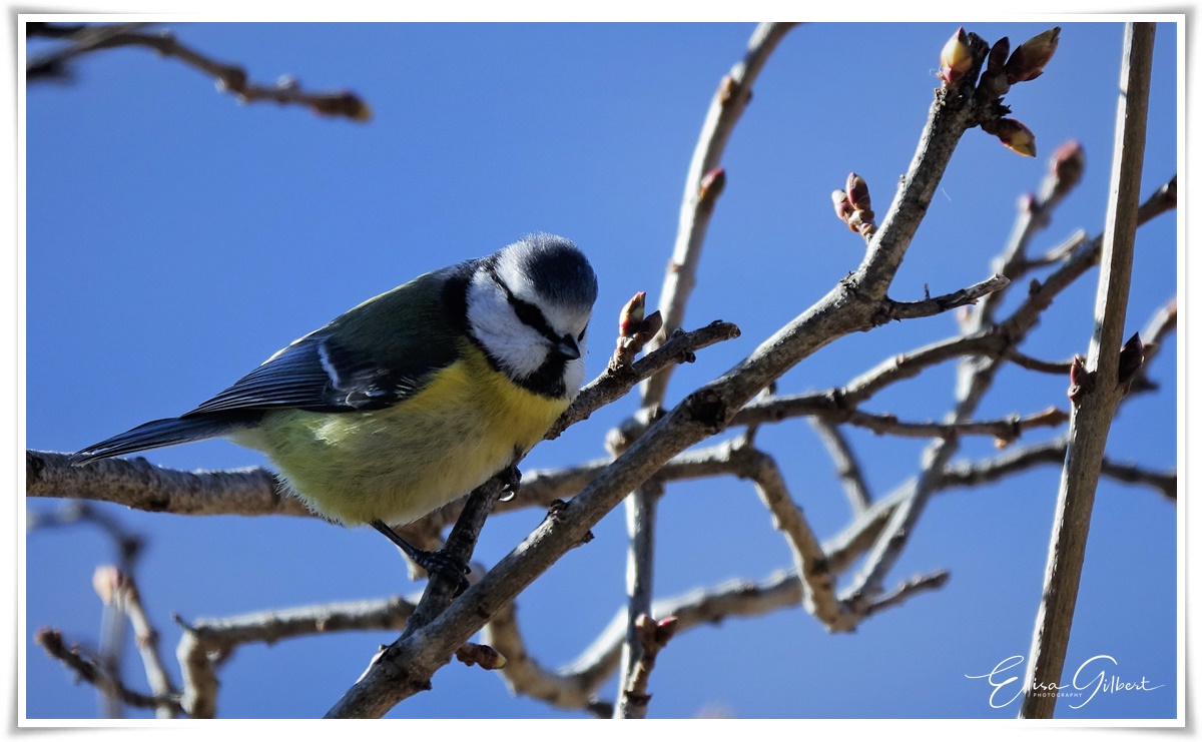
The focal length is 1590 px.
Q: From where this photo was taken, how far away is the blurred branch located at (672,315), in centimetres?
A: 37.6
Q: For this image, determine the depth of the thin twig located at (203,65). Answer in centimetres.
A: 31.2
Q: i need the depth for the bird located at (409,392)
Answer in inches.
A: 13.8
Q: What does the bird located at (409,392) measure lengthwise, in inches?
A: 4.6
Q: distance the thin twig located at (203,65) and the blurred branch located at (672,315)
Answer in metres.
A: 0.124
